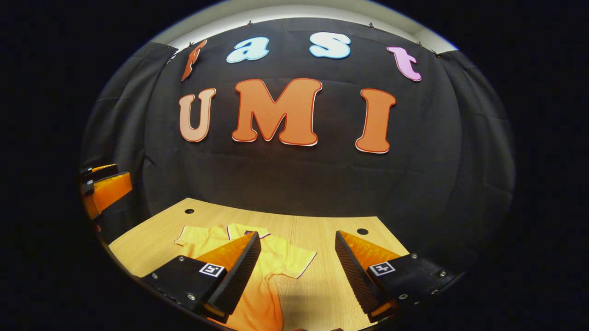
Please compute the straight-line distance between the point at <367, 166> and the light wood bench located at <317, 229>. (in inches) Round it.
~14 inches
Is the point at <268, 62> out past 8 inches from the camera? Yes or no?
Yes
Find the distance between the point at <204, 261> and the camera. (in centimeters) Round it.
~7 centimeters
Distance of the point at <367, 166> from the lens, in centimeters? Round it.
~57 centimeters
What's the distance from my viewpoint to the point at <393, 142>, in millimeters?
~517 millimeters
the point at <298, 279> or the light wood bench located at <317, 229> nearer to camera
The point at <298, 279>
